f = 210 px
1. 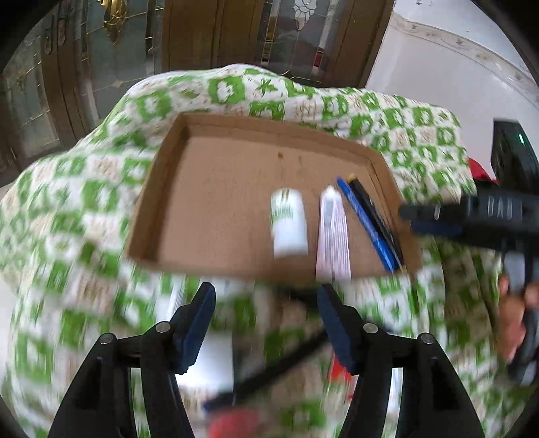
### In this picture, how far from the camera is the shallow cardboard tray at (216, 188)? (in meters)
~0.218m.

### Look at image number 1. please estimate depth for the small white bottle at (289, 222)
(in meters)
~0.178m.

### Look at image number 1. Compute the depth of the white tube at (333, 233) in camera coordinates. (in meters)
~0.209m.

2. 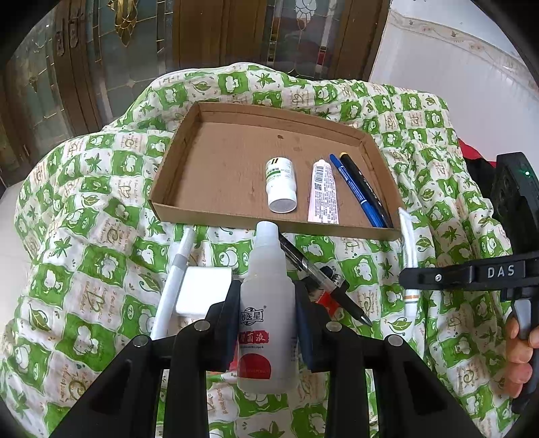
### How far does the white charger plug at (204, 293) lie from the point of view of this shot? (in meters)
~0.169m.

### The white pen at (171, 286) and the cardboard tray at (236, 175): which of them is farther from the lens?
The cardboard tray.

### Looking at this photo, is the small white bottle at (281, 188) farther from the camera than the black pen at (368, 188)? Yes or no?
No.

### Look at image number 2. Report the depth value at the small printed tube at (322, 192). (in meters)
~0.243m.

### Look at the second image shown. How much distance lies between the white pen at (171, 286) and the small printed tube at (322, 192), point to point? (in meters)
~0.196m.

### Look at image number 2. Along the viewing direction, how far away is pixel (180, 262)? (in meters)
~0.171m.

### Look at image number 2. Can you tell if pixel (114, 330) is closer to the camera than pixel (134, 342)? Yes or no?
No.

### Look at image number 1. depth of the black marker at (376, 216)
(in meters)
~0.236m.

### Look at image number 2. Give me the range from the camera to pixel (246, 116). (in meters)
~0.294m.

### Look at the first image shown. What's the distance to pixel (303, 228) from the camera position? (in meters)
~0.186m.

